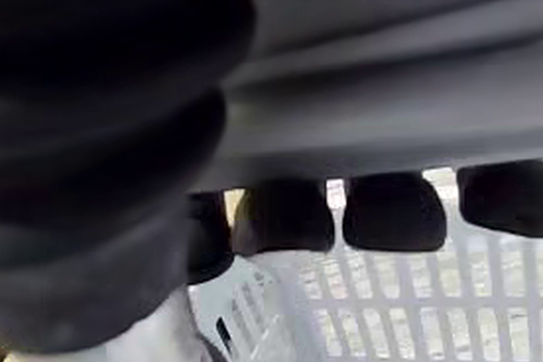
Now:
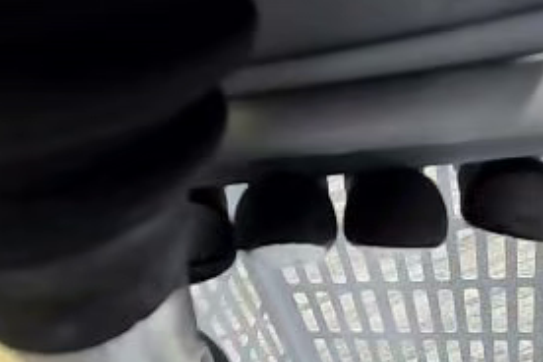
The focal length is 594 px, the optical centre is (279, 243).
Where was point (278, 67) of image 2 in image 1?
on the gripper
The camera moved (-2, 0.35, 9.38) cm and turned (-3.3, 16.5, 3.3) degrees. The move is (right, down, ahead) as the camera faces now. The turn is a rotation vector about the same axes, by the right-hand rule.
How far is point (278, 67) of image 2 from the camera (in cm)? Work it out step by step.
Match in image 1: it moves with the camera, so can't triangulate
Depth by eye ≈ 8.0 cm
